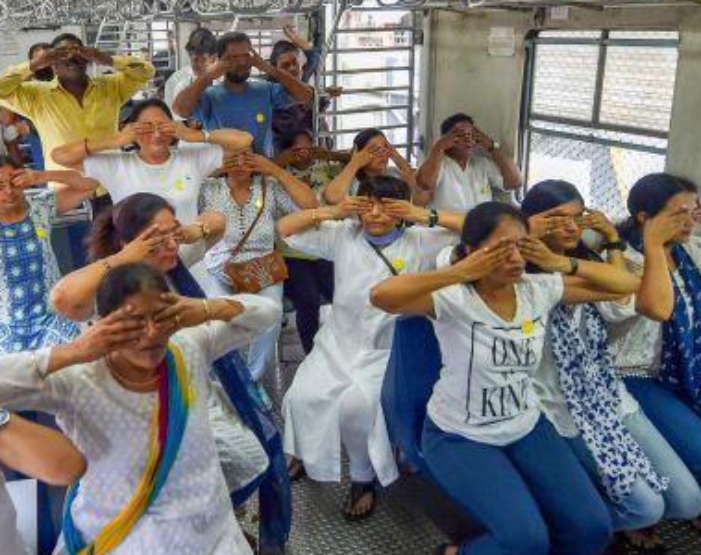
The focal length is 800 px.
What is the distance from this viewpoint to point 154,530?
7.70ft

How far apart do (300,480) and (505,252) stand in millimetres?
1875

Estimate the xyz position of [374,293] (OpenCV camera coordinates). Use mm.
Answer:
(88, 62, 3108)

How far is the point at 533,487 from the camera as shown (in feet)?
10.4

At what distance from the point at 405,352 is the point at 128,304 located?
1.38 metres

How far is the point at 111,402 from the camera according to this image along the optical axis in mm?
2364

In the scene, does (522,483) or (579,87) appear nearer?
(522,483)

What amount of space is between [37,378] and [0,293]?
163 cm

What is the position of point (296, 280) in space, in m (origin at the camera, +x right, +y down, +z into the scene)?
(-0.35, 0.02, 5.14)

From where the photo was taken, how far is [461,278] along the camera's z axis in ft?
10.1

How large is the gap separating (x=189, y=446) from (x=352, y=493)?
68.2 inches

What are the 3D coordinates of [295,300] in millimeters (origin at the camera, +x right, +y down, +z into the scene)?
(-363, 150, 5155)

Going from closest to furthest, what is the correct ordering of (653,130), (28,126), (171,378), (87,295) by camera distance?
1. (171,378)
2. (87,295)
3. (653,130)
4. (28,126)

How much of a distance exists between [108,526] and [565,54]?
16.5ft

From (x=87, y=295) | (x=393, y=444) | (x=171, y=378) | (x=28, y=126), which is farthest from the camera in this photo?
(x=28, y=126)

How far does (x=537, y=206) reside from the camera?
397 cm

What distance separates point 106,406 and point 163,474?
27 cm

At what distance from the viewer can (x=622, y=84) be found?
218 inches

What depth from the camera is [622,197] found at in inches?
226

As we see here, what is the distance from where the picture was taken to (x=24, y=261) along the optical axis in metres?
3.74

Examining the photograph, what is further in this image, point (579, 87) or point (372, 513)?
point (579, 87)

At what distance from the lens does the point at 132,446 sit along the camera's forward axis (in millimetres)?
2363
